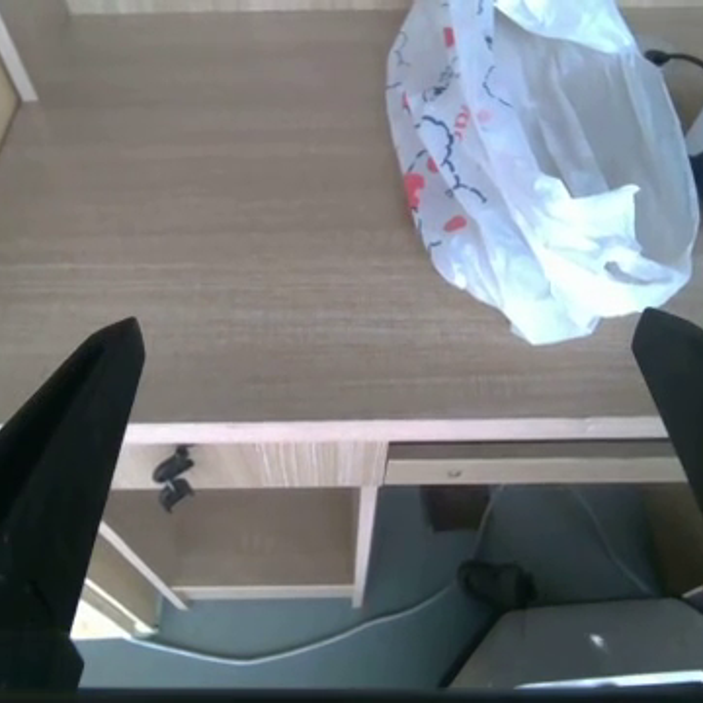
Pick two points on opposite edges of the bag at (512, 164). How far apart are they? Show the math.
Real span ≈ 21.5 cm
Opposite edges: (407, 190), (679, 125)
Apparent span = sqrt((679 - 407)^2 + (190 - 125)^2) = 280 px
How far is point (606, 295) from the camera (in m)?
0.383
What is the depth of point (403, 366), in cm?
42.9
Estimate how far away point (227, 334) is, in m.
0.443
